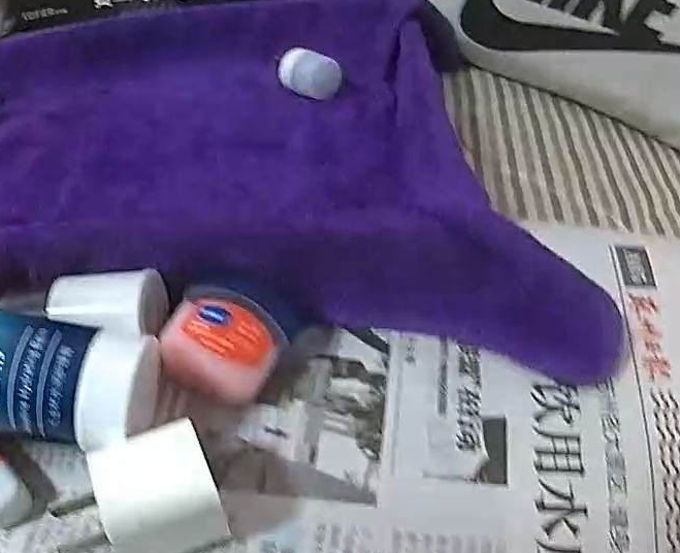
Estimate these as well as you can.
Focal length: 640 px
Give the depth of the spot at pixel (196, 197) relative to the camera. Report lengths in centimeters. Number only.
25.2
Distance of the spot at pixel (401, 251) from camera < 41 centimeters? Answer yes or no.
Yes.
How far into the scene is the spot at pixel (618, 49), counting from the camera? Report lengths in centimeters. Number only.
28.0
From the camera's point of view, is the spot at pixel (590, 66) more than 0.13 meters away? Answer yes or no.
Yes.
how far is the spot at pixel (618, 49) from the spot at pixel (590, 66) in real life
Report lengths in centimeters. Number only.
2.0
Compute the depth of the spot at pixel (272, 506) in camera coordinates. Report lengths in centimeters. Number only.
15.9
